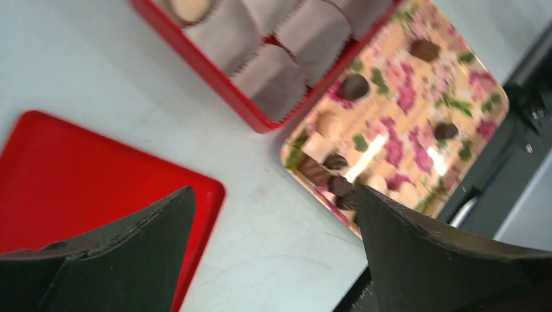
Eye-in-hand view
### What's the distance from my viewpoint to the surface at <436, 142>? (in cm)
around 37.5 centimetres

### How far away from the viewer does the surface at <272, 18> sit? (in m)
around 0.303 metres

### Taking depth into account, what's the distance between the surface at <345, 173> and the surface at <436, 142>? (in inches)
around 5.6 inches

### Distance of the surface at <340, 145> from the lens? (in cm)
around 33.9 centimetres

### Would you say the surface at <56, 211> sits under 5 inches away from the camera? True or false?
false

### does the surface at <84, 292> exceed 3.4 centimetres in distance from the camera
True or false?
true

